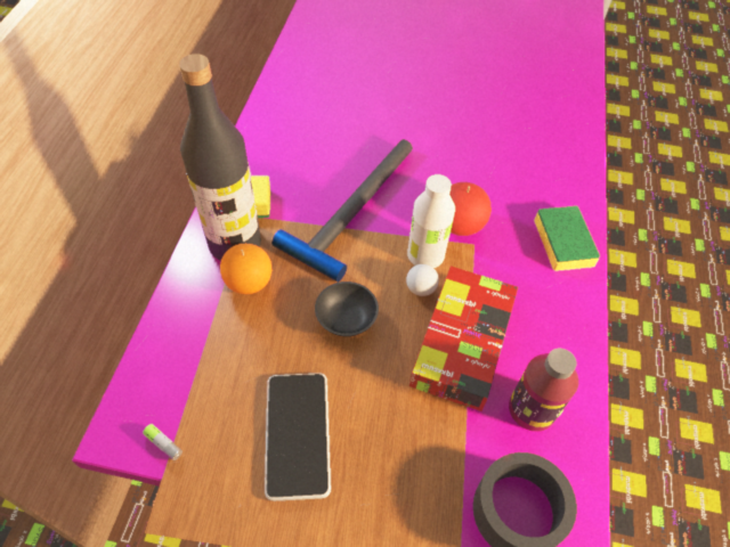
The sponge seen at column 566, row 238 — depth? Roughly is fine.
89 centimetres

depth of pixel column 467, row 337
Roughly is fine.
78 centimetres

how about the box seen at column 464, row 339, is it farther than 200 centimetres from the camera
Write 1 for yes and 0 for no.
0

